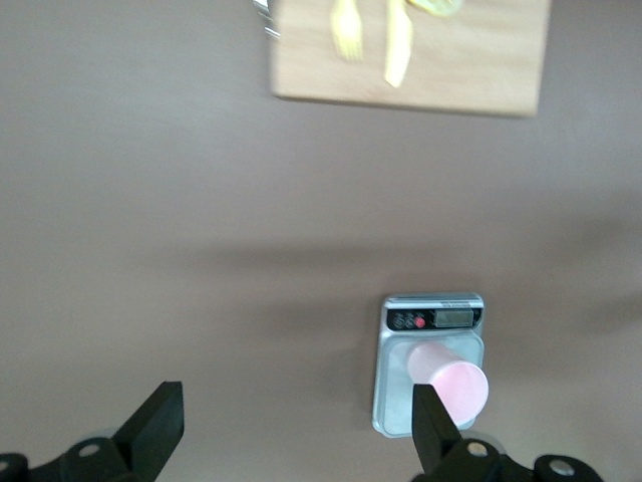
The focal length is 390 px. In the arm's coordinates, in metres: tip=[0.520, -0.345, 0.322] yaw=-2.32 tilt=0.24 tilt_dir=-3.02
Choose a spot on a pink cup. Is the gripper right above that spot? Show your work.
Pink cup: at (459, 382)
Spot straight below the gripper: (265, 234)
Error right in the picture ≈ 0.202 m
Error up in the picture ≈ -0.158 m
Picture right, in the arm's axes = (cos(yaw), sin(yaw)) = (cos(-2.32), sin(-2.32)) = (-0.681, -0.732)
Picture up, in the arm's axes = (-sin(yaw), cos(yaw)) = (0.732, -0.681)
Move = error right · picture right + error up · picture up = 0.202 · (-0.681, -0.732) + (-0.158) · (0.732, -0.681) = (-0.253, -0.040) m
New position = tip + move = (0.520, -0.345) + (-0.253, -0.040) = (0.267, -0.385) m
Distance to move = √((-0.253)² + (-0.040)²) = 0.256 m
Lined up (within 0.02 m)? 0.256 ≥ 0.02, so no
